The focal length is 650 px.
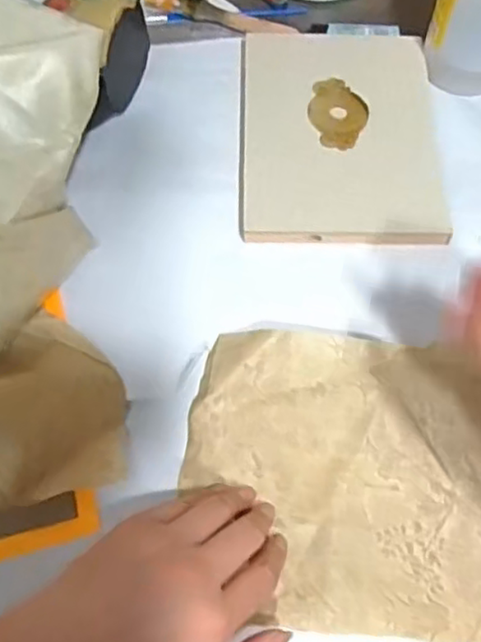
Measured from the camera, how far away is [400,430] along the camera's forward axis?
0.41 m

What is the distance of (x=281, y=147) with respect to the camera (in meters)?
0.50

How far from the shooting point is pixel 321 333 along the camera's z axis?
425mm

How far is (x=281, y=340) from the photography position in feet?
1.39

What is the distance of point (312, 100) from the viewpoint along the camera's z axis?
519 mm

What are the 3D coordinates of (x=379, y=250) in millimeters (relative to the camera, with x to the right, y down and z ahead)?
(102, -51, 468)

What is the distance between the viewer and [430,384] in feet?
1.39

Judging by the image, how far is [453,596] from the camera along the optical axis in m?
0.37

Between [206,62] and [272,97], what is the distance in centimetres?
7.7

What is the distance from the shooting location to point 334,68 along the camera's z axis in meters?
0.53

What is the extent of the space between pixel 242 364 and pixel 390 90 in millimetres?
263

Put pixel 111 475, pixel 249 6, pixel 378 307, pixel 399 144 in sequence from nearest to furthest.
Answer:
1. pixel 111 475
2. pixel 378 307
3. pixel 399 144
4. pixel 249 6

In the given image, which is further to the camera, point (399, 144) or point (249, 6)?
point (249, 6)

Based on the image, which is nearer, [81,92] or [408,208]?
[81,92]

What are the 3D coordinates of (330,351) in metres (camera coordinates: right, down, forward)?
(0.060, 0.020, 0.426)

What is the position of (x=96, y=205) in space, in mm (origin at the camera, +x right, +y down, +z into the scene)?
(-106, -85, 482)

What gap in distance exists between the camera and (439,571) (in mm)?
374

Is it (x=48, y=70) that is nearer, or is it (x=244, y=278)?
(x=48, y=70)

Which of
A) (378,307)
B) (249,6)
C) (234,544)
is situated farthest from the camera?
(249,6)

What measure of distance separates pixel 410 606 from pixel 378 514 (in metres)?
0.05

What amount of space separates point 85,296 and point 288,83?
240mm

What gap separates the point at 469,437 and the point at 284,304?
0.15m

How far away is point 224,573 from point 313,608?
8.0 centimetres
